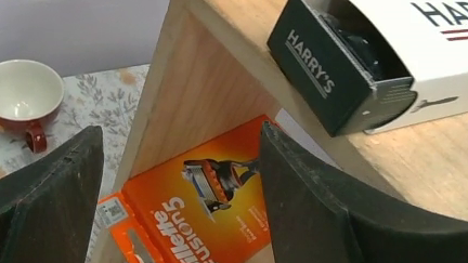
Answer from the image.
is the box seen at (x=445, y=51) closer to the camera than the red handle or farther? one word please closer
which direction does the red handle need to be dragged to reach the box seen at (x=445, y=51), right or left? right
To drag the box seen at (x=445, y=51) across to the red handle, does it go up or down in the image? down
